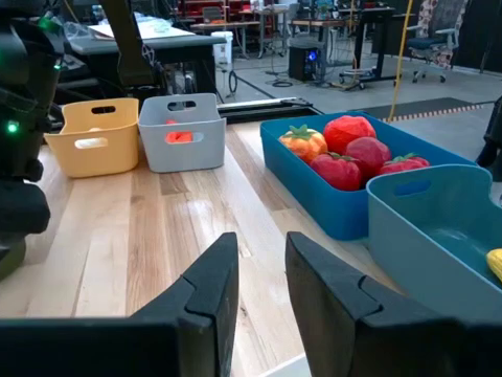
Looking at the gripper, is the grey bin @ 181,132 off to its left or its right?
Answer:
Hmm, left.
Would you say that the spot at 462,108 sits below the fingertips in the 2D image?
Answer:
Nope.
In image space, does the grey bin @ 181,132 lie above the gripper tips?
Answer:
Yep.
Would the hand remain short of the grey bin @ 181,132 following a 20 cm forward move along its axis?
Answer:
Yep.
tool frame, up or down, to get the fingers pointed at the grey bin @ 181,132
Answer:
Go down.
